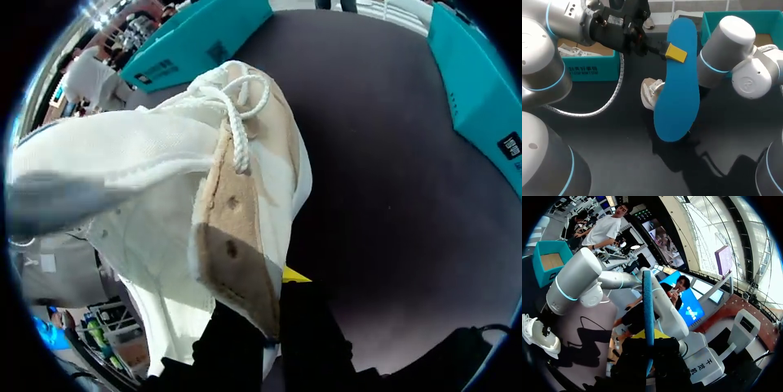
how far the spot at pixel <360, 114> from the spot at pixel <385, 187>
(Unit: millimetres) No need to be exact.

Approx. 94 millimeters.

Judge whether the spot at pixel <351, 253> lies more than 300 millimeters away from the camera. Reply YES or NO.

NO.

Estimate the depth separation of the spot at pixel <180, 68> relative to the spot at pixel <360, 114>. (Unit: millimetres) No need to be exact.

Approx. 61 millimeters.

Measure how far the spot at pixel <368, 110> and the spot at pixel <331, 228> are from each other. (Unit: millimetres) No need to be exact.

Approx. 153 millimeters.

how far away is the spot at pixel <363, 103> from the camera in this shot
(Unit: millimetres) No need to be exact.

Approx. 170 millimeters.

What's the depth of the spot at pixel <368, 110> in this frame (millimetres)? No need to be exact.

Approx. 168 millimeters.

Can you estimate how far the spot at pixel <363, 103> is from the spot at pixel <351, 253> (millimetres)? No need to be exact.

Approx. 183 millimeters.

